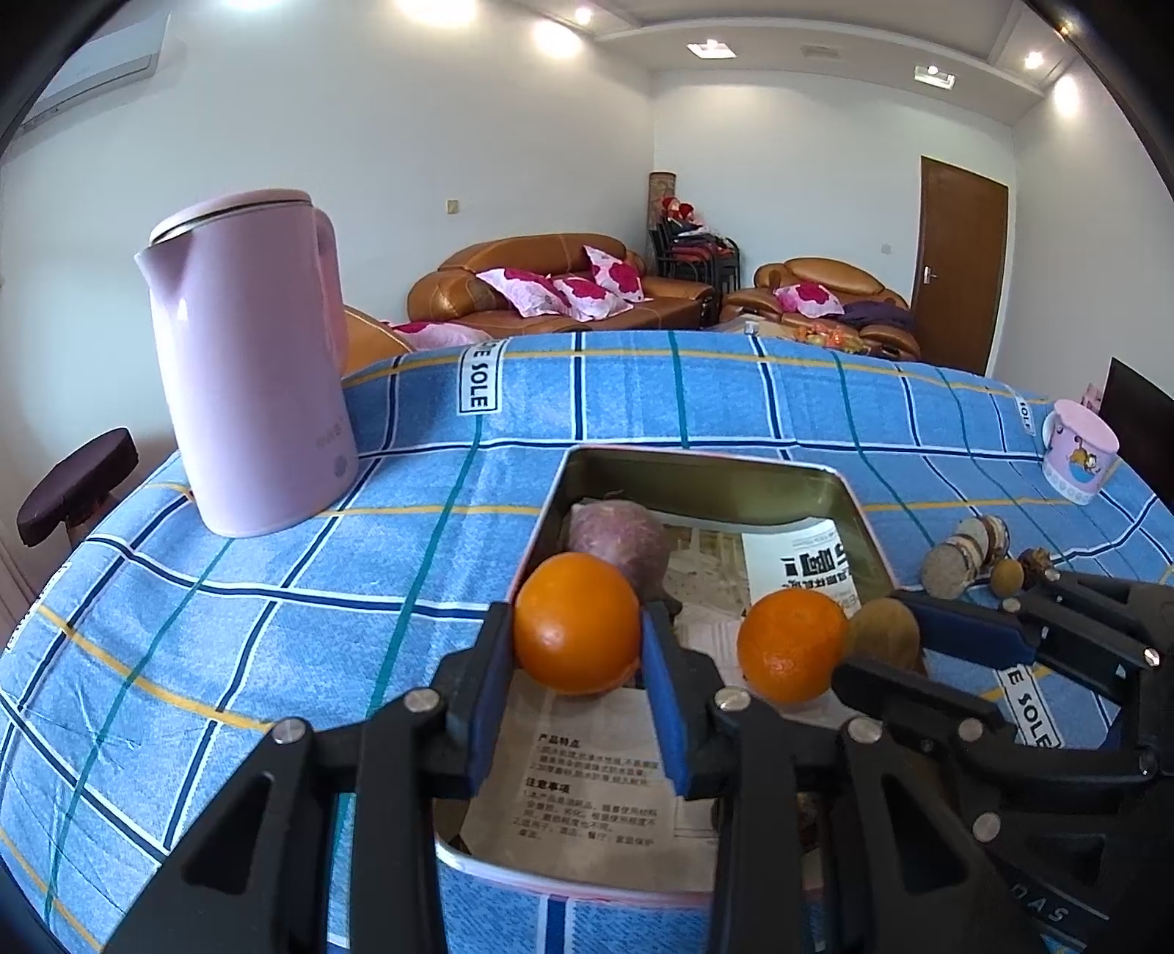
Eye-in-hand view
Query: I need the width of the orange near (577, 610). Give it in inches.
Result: I'd estimate 1.3 in.
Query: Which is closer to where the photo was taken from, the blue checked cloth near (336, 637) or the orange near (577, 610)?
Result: Going with the orange.
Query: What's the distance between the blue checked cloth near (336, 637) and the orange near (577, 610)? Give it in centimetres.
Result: Straight line: 13.6 cm.
